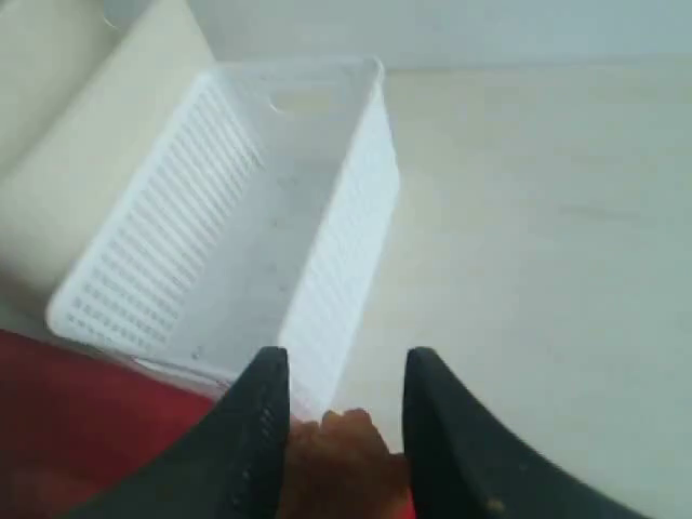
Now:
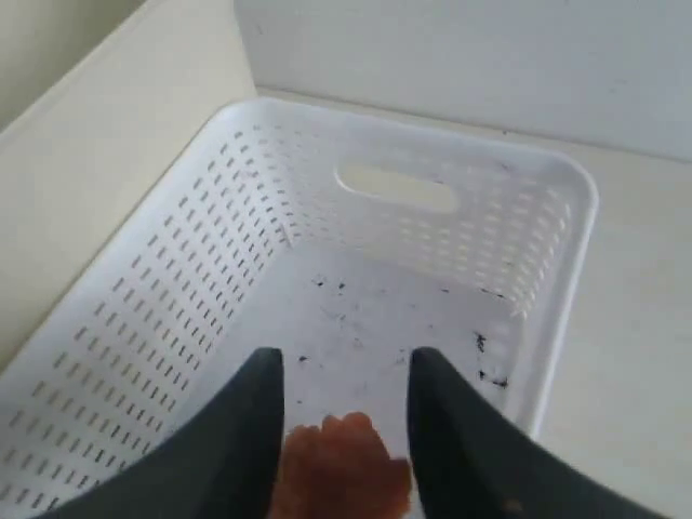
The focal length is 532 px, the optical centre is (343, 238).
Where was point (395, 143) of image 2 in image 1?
[292, 72]
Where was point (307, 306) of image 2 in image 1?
[272, 190]
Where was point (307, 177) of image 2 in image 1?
[255, 110]
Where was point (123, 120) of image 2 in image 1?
[146, 81]
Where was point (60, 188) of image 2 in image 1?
[121, 115]
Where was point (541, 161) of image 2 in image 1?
[360, 62]
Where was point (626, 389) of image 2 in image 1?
[451, 189]
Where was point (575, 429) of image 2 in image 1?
[423, 214]
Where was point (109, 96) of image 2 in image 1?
[138, 68]
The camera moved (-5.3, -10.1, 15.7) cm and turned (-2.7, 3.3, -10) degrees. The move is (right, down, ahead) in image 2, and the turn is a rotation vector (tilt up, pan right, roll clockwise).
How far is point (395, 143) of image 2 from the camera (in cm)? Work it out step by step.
In image 1: (292, 72)
Lens distortion: small
With the camera's turn undone = (292, 72) rotated by (2.7, -3.3, 10) degrees = (293, 34)
Parallax in y = 34 - 143 = -109 px
Pixels from centre = 34 - 238 = -204 px
Depth = (focal length * move down - pixels from centre * move ahead) / parallax = (532 * (-10.1) - (-204) * 15.7) / (-109) = (-5373.2 - (-3202.8)) / (-109) = -2170.4 / (-109) = 19.9 cm
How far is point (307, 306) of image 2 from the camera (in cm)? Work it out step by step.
In image 1: (272, 190)
Lens distortion: small
With the camera's turn undone = (272, 190) rotated by (2.7, -3.3, 10) degrees = (252, 150)
Parallax in y = 150 - 306 = -156 px
Pixels from centre = 150 - 238 = -88 px
Depth = (focal length * move down - pixels from centre * move ahead) / parallax = (532 * (-10.1) - (-88) * 15.7) / (-156) = (-5373.2 - (-1381.6)) / (-156) = -3991.6 / (-156) = 25.6 cm
